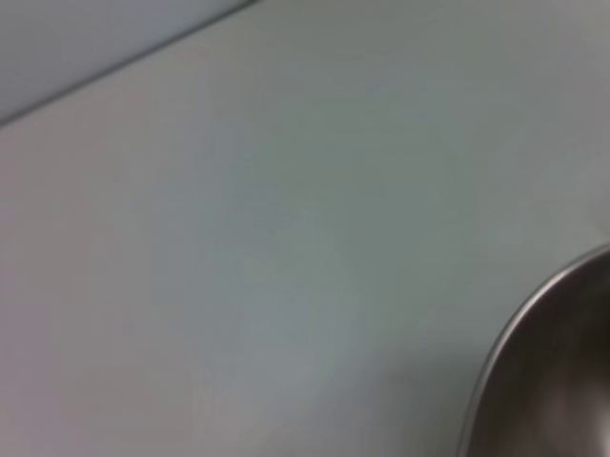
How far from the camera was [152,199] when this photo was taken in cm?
30.1

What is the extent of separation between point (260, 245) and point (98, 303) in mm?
82

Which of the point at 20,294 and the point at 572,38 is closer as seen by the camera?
the point at 20,294

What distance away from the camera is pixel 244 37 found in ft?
1.173

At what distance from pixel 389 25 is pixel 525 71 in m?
0.089

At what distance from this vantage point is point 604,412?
251 millimetres

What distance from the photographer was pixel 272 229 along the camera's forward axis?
0.298 meters

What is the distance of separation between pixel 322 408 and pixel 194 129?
16.5cm

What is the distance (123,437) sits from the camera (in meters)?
0.247

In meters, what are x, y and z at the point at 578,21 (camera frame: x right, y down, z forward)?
(0.185, -0.139, 0.388)

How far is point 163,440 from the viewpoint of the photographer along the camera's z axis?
0.813 ft

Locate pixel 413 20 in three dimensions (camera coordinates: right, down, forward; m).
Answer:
(0.074, -0.135, 0.376)

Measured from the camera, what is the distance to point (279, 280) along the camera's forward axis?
28.6 centimetres

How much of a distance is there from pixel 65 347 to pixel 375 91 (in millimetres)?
219

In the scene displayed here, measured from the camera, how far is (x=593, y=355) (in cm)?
23.7

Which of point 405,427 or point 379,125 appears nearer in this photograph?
point 405,427

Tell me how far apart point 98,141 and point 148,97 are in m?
0.039

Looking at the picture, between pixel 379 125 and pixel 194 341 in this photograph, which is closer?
pixel 194 341

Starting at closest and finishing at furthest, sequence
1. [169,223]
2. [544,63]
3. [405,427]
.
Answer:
1. [405,427]
2. [169,223]
3. [544,63]

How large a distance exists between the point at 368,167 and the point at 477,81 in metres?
0.097

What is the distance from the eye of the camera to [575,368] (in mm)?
236

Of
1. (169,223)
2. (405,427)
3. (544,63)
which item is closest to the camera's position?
(405,427)

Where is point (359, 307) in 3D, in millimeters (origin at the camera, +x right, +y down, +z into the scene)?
(30, 37, 283)
